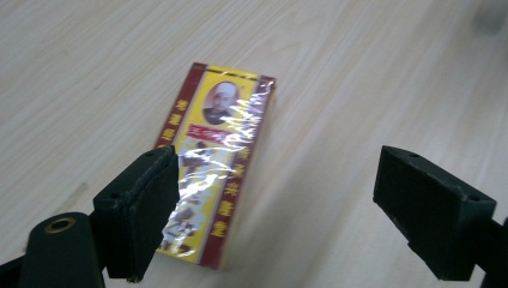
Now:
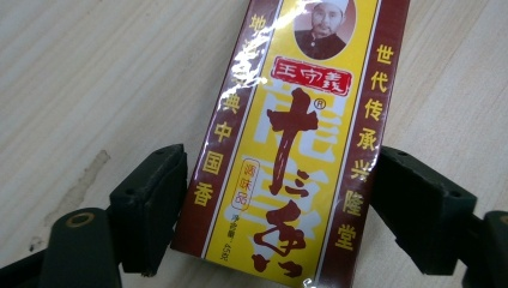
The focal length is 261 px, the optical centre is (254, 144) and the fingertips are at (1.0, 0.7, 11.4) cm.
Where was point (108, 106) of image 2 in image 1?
[91, 154]
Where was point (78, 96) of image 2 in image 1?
[73, 148]
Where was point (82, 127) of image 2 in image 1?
[72, 168]
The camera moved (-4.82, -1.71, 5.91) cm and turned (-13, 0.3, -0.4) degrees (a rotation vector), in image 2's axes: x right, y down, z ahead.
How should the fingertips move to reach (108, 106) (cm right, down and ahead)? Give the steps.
In image 1: (91, 154)
Lens distortion: small
Corrected for the turn = (91, 154) rotated by (13, -0.3, 0.4) degrees = (86, 93)
Disparity in x = 86 − 108 = -22 px
Pixels from centre = 86 − 254 = -168 px
Depth = (focal length × move right − pixels from centre × move ahead) ÷ disparity = (261 × (-4.82) − (-168) × 5.91) ÷ (-22) = (-1258.02 − (-992.88)) ÷ (-22) = -265.14 ÷ (-22) = 12.1 cm
Right of the camera = (x − centre x) × depth ÷ focal length = (108 − 254) × 12.1 ÷ 261 = -6.8 cm
Down from the camera = (y − centre y) × depth ÷ focal length = (106 − 144) × 12.1 ÷ 261 = -1.8 cm
Offset = (right, down, depth) − fingertips = (-6.8, -1.8, 12.1) − (1.0, 0.7, 11.4) = (-7.8, -2.5, 0.7) cm
Between the fingers? no
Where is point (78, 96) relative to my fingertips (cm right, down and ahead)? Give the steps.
In image 1: (73, 148)
Lens distortion: small, but the shift is too small to rely on once the turn is undone
Depth by eye ≈ 12.1 cm
Right of the camera = (x − centre x) × depth ÷ focal length = (78 − 254) × 12.1 ÷ 261 = -8.2 cm
Down from the camera = (y − centre y) × depth ÷ focal length = (96 − 144) × 12.1 ÷ 261 = -2.2 cm
Offset = (right, down, depth) − fingertips = (-8.2, -2.2, 12.1) − (1.0, 0.7, 11.4) = (-9.2, -2.9, 0.7) cm
Between the fingers? no
